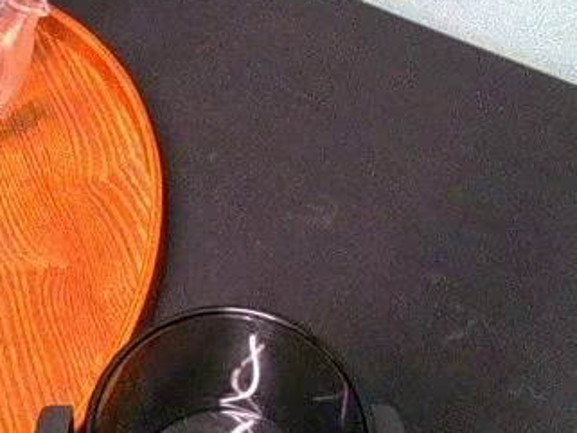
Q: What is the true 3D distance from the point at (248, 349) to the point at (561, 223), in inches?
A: approx. 5.9 inches
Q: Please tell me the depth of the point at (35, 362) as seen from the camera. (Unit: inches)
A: approx. 8.7 inches
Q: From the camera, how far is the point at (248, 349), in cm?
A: approx. 18.8 centimetres
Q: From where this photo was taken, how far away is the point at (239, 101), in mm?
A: approx. 315 millimetres
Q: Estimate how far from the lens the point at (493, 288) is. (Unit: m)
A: approx. 0.260 metres
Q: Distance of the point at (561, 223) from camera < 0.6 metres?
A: yes
